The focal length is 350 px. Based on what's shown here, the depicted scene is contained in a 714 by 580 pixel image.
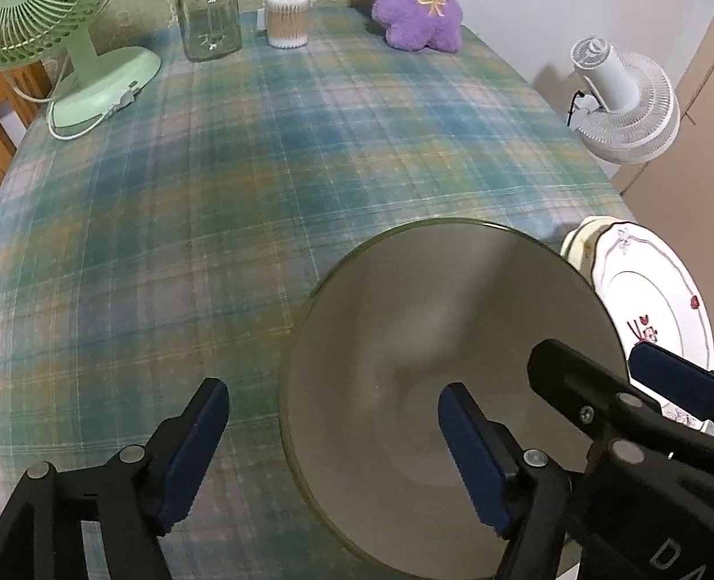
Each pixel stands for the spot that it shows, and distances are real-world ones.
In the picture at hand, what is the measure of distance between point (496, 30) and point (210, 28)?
545 mm

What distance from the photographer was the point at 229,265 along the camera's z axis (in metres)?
0.223

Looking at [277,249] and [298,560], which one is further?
[277,249]

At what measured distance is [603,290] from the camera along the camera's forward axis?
195mm

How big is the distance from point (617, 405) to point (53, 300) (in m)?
0.318

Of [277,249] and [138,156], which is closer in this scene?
[277,249]

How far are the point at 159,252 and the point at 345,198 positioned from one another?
142 mm

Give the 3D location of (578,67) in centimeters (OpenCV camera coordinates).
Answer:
(43.1, -41.8, 47.2)

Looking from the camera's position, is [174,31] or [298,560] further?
[174,31]

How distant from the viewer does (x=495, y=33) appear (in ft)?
1.737

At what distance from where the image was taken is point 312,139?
286 mm

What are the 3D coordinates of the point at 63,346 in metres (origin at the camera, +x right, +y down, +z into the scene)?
(-0.202, 0.040, 0.180)

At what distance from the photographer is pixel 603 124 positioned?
54.4 cm

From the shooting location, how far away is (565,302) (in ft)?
0.411

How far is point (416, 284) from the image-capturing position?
140 millimetres

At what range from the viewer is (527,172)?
304 millimetres

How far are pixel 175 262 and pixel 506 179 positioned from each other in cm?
28.6

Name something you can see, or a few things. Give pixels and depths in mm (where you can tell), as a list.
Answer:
- green fan [34,0]
- grey-green bowl [448,378]
- cotton-swab cup [288,20]: 332 mm
- glass jar [206,11]
